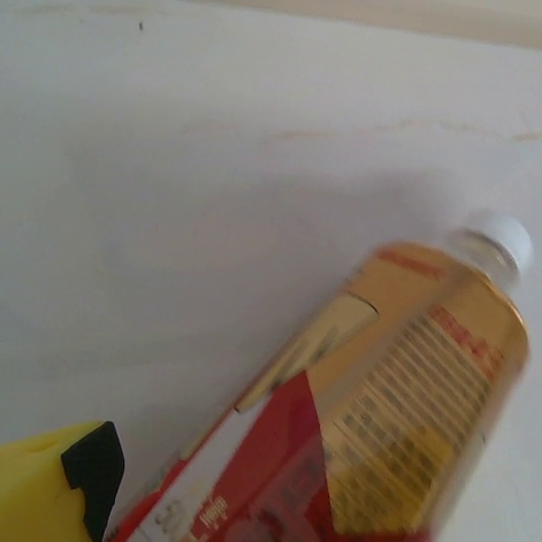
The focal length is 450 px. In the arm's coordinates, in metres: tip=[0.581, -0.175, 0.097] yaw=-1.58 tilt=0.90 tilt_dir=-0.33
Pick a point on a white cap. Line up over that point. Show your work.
White cap: pixel (501, 229)
Where the gripper would land: (334, 445)
Gap right in the picture ≈ 0.075 m
Gap up in the picture ≈ 0.077 m
Picture right, in the arm's axes = (cos(yaw), sin(yaw)) = (cos(-1.58), sin(-1.58)) = (-0.009, -1.000)
Picture up, in the arm's axes = (-sin(yaw), cos(yaw)) = (1.000, -0.009)
Move = gap right * picture right + gap up * picture up = 0.075 * (-0.009, -1.000) + 0.077 * (1.000, -0.009) = (0.076, -0.076) m
Target = tip + move = (0.581, -0.175) + (0.076, -0.076) = (0.657, -0.251) m
Distance to move = sqrt(0.076^2 + (-0.076)^2) = 0.107 m
Lined up before the move (within 0.02 m)? 0.107 >= 0.02, so no
